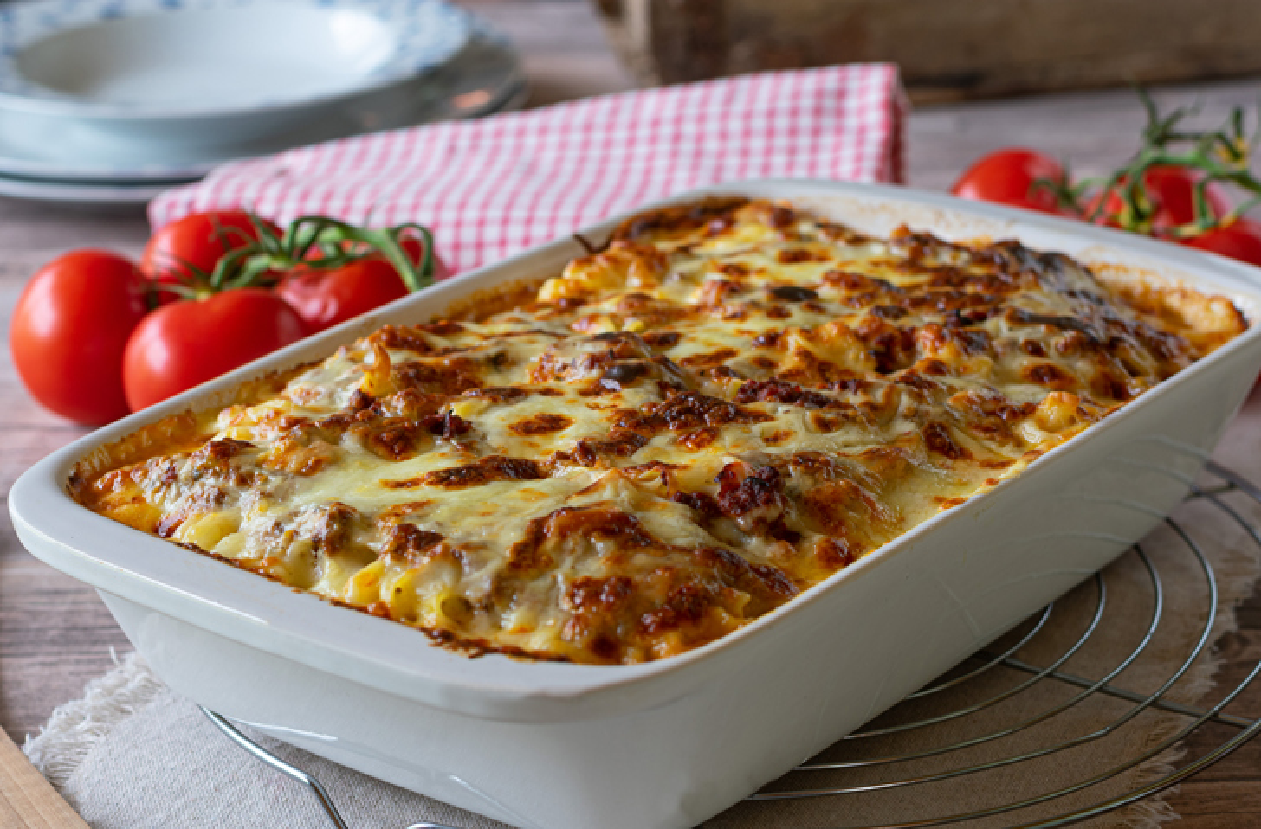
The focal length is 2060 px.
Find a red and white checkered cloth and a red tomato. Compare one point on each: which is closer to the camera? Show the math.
Red and white checkered cloth: pixel (575, 158), depth ≈ 75.3 cm
Red tomato: pixel (203, 341), depth ≈ 57.6 cm
Depths: 57.6 < 75.3
Closer to the camera: red tomato
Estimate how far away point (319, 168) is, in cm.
74.4
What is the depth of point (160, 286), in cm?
61.3
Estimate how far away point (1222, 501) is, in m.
0.552
